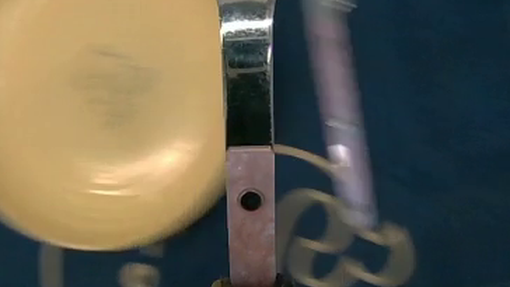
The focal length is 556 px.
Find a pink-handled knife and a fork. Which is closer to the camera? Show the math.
Pink-handled knife: pixel (334, 91), depth ~ 31.8 cm
Fork: pixel (248, 37), depth ~ 12.2 cm
Compare the depths: 12.2 < 31.8
Answer: fork
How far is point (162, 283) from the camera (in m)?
0.349
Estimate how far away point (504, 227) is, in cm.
30.5
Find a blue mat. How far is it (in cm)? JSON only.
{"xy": [457, 91], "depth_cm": 30.5}
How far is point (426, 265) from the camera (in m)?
0.315
